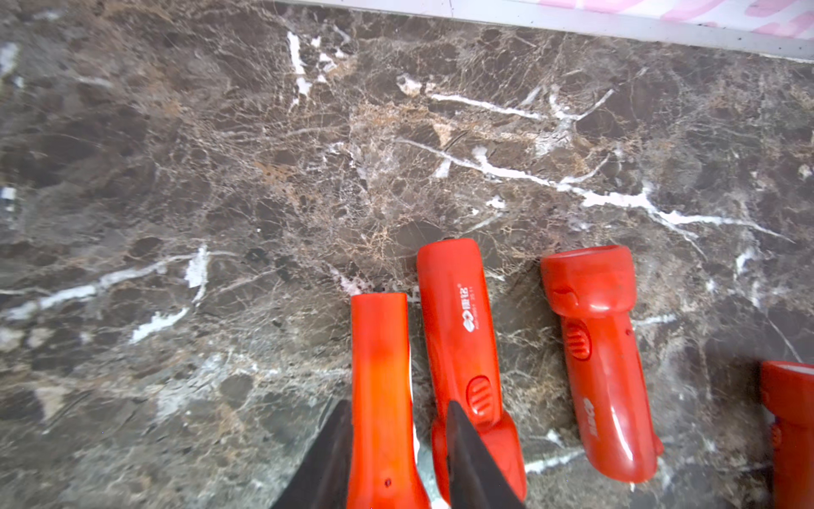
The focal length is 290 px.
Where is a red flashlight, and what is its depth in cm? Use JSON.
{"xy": [589, 278], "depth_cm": 15.2}
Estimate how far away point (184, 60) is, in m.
0.162
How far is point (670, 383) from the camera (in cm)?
19.7
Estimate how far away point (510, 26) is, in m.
0.203
